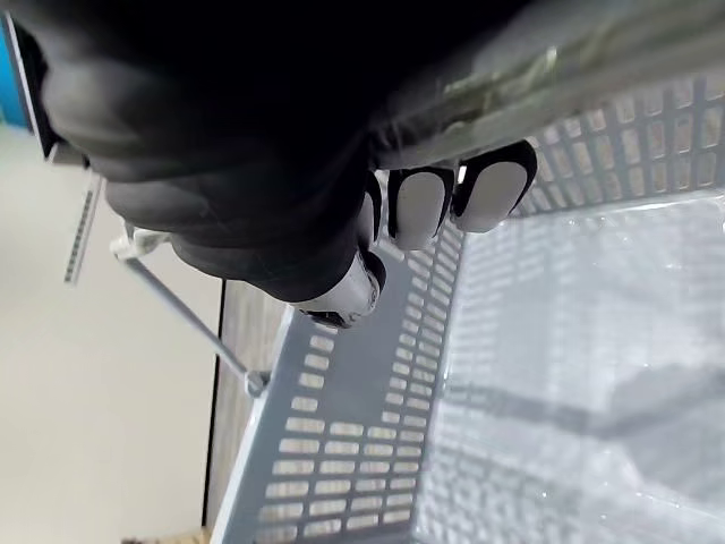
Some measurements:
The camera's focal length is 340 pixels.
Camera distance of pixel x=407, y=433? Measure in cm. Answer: 29.1
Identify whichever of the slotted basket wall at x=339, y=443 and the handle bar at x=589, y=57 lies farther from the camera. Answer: slotted basket wall
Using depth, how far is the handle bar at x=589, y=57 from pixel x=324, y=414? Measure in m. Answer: 0.220
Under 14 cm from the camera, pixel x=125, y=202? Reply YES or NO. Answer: YES.
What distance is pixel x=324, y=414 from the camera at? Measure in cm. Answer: 22.6
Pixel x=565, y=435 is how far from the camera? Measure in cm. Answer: 24.2
